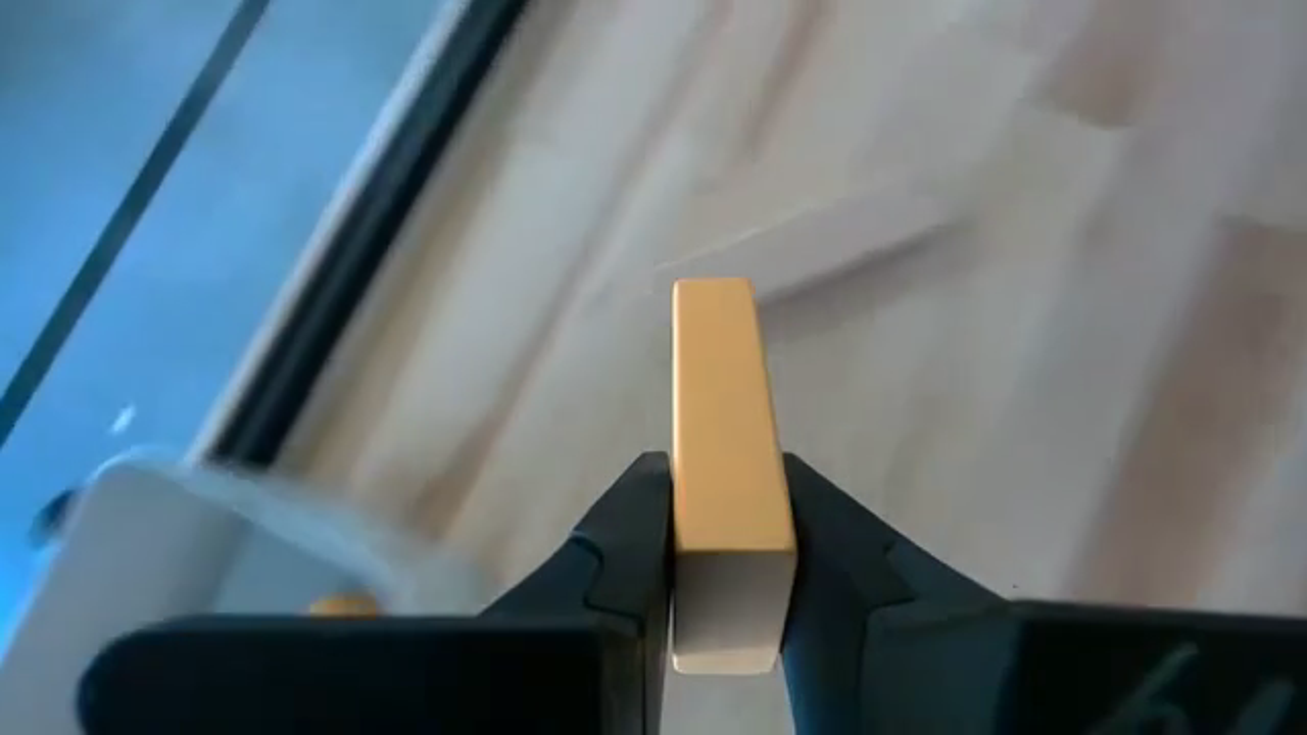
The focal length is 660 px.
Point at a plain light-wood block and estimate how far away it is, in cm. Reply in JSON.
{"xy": [732, 521], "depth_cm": 8.6}
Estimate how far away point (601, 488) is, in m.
0.28
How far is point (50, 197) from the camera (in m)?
1.61
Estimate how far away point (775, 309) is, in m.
0.28
